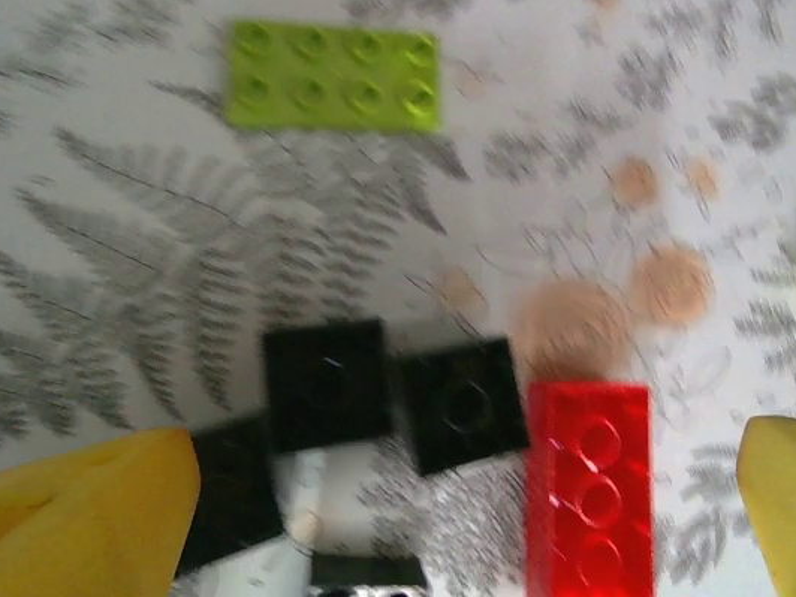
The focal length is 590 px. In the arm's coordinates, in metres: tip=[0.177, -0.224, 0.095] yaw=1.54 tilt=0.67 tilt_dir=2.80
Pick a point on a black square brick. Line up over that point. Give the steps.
Black square brick: pixel (328, 398)
Spot straight below the gripper: (410, 411)
Gap right in the picture ≈ -0.021 m
Gap up in the picture ≈ 0.003 m
Picture right, in the arm's axes = (cos(yaw), sin(yaw)) = (cos(1.54), sin(1.54)) = (0.031, 1.000)
Picture up, in the arm's axes = (-sin(yaw), cos(yaw)) = (-1.000, 0.031)
Move = gap right × picture right + gap up × picture up = -0.021 × (0.031, 1.000) + 0.003 × (-1.000, 0.031) = (-0.004, -0.021) m
Goal = tip + move = (0.177, -0.224) + (-0.004, -0.021) = (0.173, -0.245) m
Length of the move = √((-0.004)² + (-0.021)²) = 0.021 m
Lined up before the move (within 0.02 m)? 0.021 ≥ 0.02, so no
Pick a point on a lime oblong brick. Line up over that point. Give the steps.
Lime oblong brick: pixel (298, 74)
Spot straight below the gripper: (410, 411)
Gap right in the picture ≈ -0.032 m
Gap up in the picture ≈ 0.096 m
Picture right, in the arm's axes = (cos(yaw), sin(yaw)) = (cos(1.54), sin(1.54)) = (0.031, 1.000)
Picture up, in the arm's axes = (-sin(yaw), cos(yaw)) = (-1.000, 0.031)
Move = gap right × picture right + gap up × picture up = -0.032 × (0.031, 1.000) + 0.096 × (-1.000, 0.031) = (-0.097, -0.029) m
Goal = tip + move = (0.177, -0.224) + (-0.097, -0.029) = (0.080, -0.253) m
Length of the move = √((-0.097)² + (-0.029)²) = 0.101 m
Lined up before the move (within 0.02 m)? 0.101 ≥ 0.02, so no
